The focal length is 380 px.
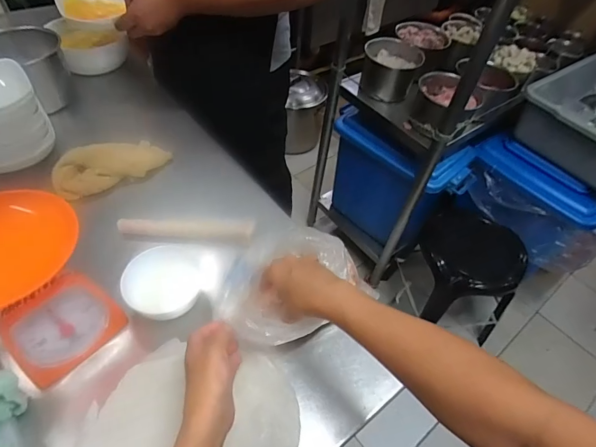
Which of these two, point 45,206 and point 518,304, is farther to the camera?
point 518,304

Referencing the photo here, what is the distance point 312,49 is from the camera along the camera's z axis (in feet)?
6.86

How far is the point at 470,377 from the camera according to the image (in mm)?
291

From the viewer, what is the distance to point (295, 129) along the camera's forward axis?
1.91 meters

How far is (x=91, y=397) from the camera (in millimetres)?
448

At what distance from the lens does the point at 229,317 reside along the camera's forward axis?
468 mm

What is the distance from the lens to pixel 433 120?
1015 millimetres

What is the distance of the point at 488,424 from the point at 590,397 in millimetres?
1382

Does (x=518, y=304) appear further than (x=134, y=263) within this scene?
Yes

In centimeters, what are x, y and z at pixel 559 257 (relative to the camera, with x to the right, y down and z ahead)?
(83.0, 10.8, 119.9)

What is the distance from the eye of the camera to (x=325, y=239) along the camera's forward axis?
52.5 cm

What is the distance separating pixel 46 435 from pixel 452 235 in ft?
3.93

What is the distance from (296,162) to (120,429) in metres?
1.60

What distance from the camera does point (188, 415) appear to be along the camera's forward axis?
33.9 centimetres

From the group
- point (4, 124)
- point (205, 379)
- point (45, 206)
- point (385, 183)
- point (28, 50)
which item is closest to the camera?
point (205, 379)

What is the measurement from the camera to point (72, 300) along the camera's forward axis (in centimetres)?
44.9

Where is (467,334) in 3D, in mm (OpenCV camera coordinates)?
(621, 405, 1381)

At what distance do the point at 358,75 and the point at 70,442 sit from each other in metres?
1.10

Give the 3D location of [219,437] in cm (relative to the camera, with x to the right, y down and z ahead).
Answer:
(-7.1, 19.3, 34.0)

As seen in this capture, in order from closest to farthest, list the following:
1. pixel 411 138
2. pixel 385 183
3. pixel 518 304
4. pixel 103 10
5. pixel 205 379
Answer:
pixel 205 379, pixel 103 10, pixel 411 138, pixel 385 183, pixel 518 304

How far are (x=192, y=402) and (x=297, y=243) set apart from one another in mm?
240

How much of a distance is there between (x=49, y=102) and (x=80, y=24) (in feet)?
0.59

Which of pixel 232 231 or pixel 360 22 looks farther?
pixel 360 22
